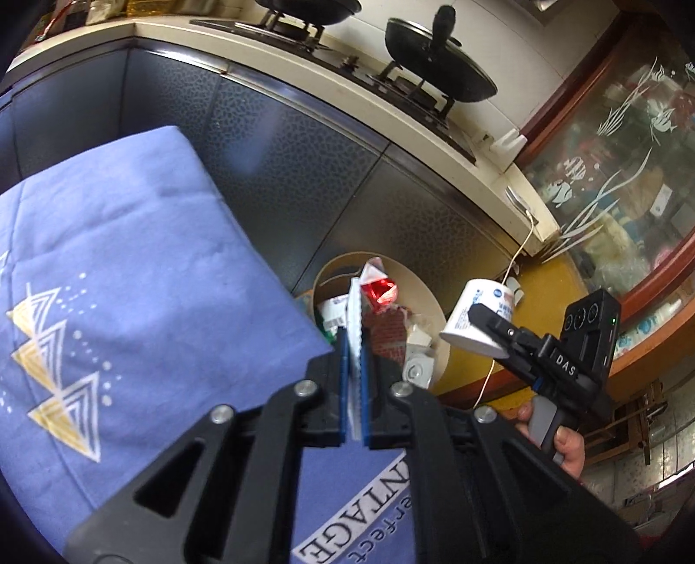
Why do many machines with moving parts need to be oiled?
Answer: Oil reduces friction, so the parts wear down more slowly.
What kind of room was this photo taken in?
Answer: A kitchen
Along the viewing direction, how far away is the blue tablecloth at [130, 282] in centimetres?
Answer: 15.4
closest to cam between the white paper cup at [468, 329] and the point at [543, 295]?
Answer: white paper cup
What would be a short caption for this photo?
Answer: Hand-held grippers above a rubbish bin
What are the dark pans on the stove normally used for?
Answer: Cooking food
